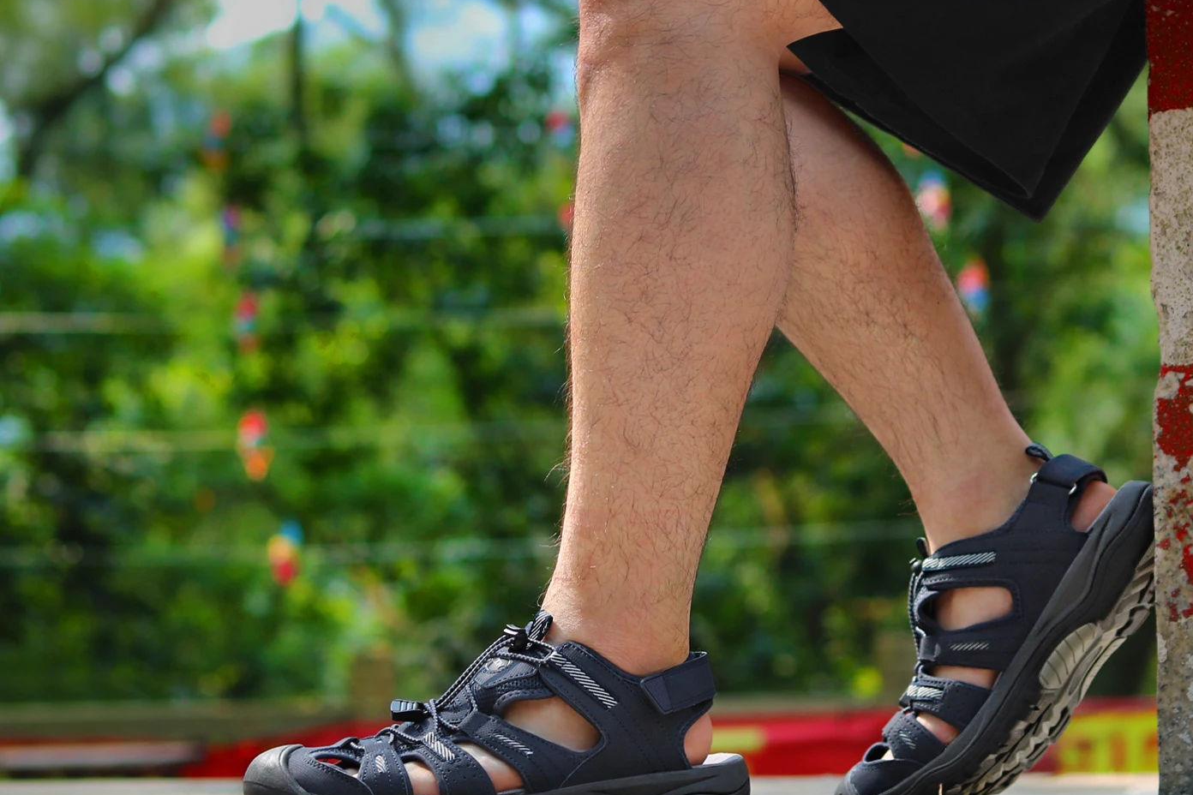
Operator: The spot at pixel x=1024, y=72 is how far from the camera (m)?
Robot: about 1.62 m
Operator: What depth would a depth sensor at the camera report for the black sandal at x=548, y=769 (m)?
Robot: about 1.50 m
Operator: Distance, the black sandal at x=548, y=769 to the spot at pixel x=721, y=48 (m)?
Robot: about 0.45 m
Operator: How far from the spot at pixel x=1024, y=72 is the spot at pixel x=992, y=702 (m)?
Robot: about 0.41 m
